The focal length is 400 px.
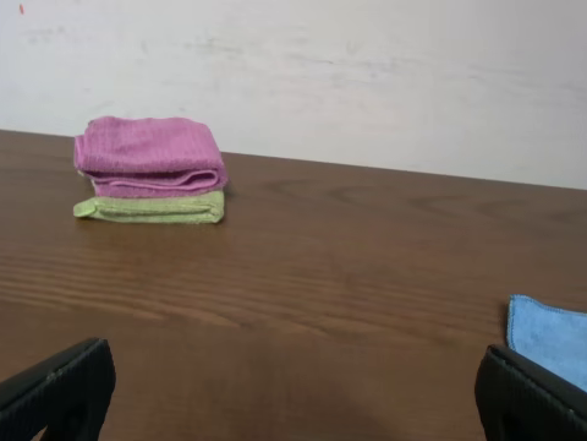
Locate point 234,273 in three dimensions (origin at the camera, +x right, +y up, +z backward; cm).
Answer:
(-5.7, -5.1, -38.0)

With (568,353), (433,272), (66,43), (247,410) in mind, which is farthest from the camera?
(66,43)

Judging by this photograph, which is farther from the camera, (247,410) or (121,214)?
(121,214)

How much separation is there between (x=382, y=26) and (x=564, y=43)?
26.0cm

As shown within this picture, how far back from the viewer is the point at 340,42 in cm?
55.5

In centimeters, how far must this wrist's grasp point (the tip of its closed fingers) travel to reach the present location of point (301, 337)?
23.5

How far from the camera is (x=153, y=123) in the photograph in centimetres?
48.1

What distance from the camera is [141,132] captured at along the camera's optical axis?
0.464m

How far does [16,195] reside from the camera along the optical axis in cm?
45.9

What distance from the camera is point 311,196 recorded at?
526 millimetres

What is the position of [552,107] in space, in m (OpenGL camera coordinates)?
(0.392, 0.172, -0.598)

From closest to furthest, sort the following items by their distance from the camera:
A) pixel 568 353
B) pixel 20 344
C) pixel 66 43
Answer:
1. pixel 20 344
2. pixel 568 353
3. pixel 66 43

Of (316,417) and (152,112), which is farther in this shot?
(152,112)

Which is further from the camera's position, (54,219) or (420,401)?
(54,219)

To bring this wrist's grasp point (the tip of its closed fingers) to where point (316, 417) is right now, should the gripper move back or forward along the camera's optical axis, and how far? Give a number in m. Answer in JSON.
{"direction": "forward", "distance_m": 0.169}

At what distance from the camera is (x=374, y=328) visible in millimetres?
337

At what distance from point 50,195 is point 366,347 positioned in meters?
0.398

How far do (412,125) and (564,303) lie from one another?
32.9cm

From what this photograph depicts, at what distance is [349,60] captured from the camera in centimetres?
56.7

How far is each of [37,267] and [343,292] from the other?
0.926 ft

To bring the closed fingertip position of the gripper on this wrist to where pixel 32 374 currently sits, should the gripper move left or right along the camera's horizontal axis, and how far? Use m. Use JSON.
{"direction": "left", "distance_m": 0.047}

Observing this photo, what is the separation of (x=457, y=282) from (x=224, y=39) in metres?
0.438

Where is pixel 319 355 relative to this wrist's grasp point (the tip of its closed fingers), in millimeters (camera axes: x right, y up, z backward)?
(21, -71, -213)

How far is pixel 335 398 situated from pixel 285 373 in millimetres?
40

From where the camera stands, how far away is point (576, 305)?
389mm

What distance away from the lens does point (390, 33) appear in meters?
0.550

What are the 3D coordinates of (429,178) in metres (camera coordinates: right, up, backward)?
(0.211, 0.065, -0.616)
